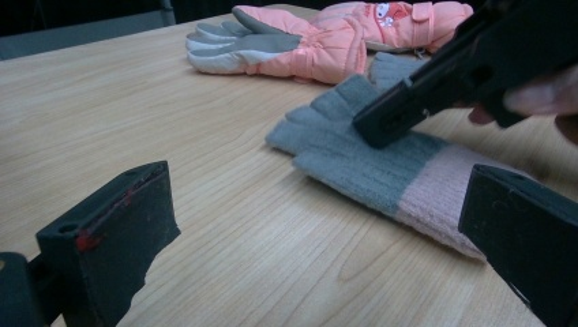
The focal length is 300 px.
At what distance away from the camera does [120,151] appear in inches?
8.46

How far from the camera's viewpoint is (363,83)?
226mm

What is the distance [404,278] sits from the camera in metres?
0.14

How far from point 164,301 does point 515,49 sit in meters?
0.19

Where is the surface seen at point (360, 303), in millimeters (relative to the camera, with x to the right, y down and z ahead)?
(31, 61, 128)

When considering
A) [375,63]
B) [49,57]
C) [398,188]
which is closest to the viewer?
[398,188]

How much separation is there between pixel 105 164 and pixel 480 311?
0.760 feet

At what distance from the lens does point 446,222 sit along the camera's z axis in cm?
14.5

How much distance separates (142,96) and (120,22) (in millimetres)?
1436

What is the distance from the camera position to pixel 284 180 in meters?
0.19

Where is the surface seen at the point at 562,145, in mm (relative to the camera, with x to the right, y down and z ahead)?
(206, -14, 222)

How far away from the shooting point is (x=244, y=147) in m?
0.22

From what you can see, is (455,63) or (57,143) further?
(57,143)

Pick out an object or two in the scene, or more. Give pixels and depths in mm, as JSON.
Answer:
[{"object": "glove", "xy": [368, 160], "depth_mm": 185}]

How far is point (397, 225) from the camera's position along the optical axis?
16.2 cm

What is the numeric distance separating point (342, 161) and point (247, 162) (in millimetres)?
66

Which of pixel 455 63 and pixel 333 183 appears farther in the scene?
pixel 333 183

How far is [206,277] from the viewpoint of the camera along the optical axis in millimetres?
138
